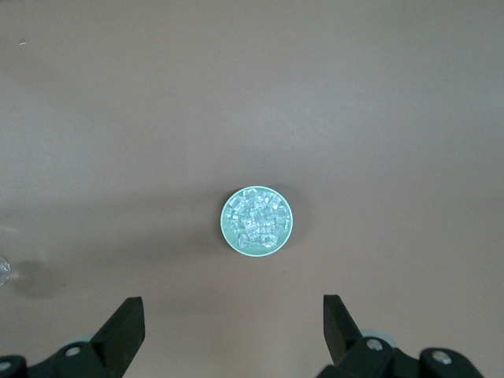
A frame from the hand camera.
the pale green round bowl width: 5 in
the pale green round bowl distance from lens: 23 in
